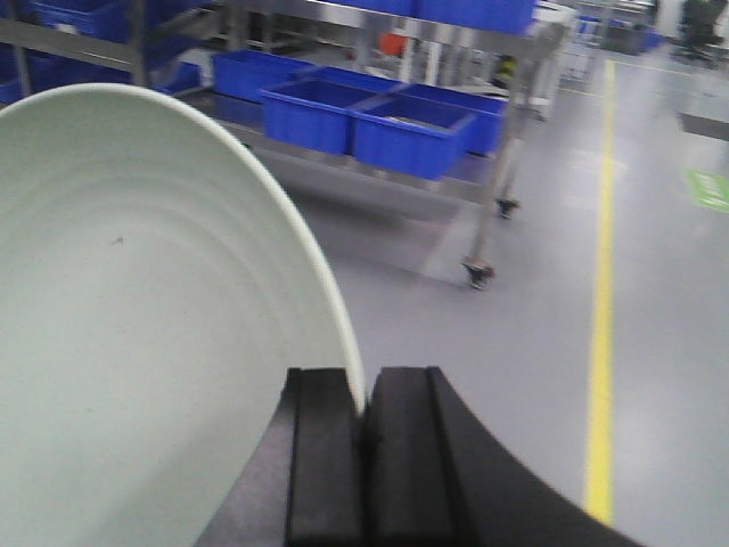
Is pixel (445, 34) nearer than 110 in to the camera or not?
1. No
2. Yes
2
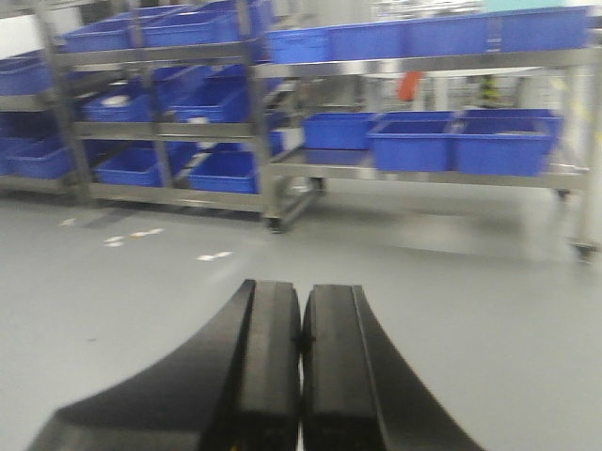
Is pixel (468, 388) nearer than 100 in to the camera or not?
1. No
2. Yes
2
